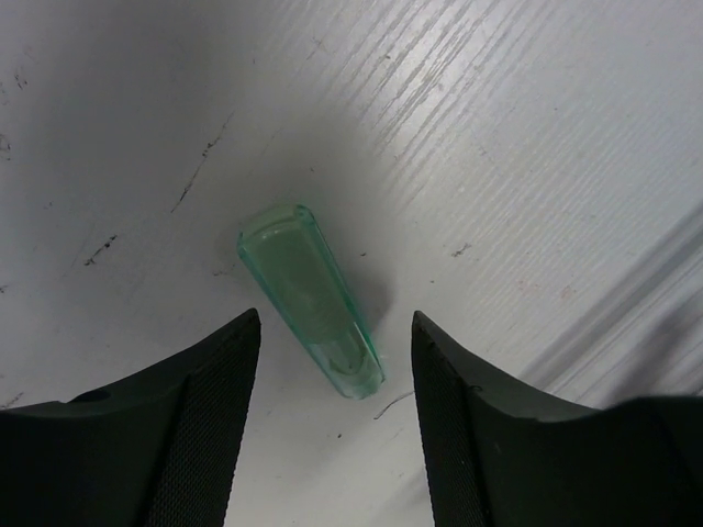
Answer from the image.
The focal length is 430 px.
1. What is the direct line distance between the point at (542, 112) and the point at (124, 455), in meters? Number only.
0.15
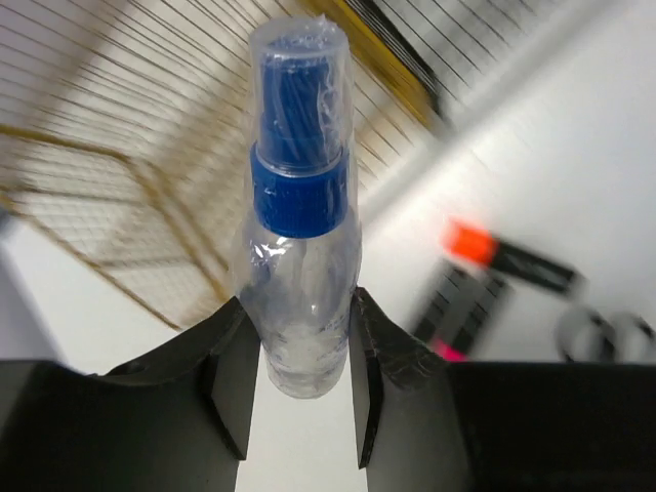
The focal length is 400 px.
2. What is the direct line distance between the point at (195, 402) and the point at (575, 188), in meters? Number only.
0.35
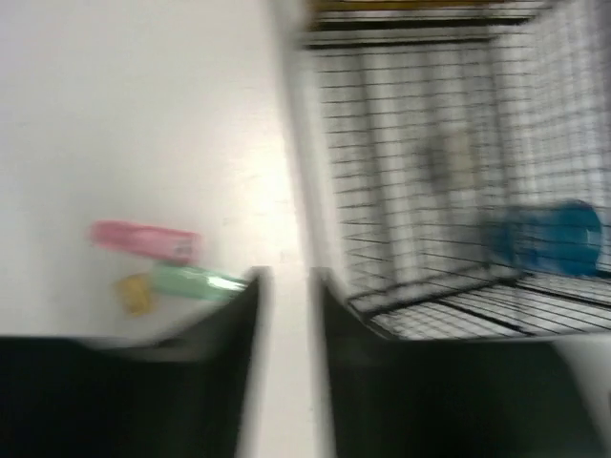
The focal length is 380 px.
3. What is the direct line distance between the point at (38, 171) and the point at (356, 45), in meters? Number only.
0.30
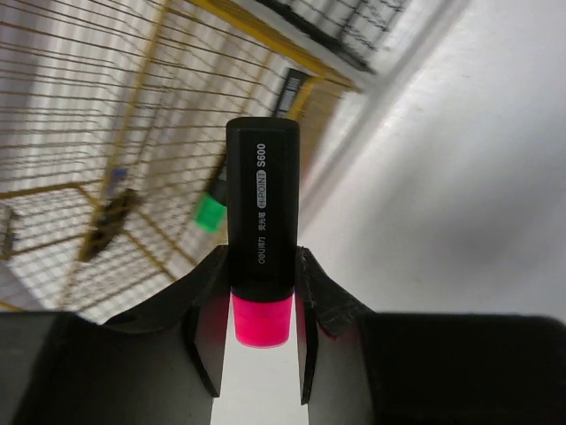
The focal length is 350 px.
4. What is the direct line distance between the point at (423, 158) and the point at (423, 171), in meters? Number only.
0.01
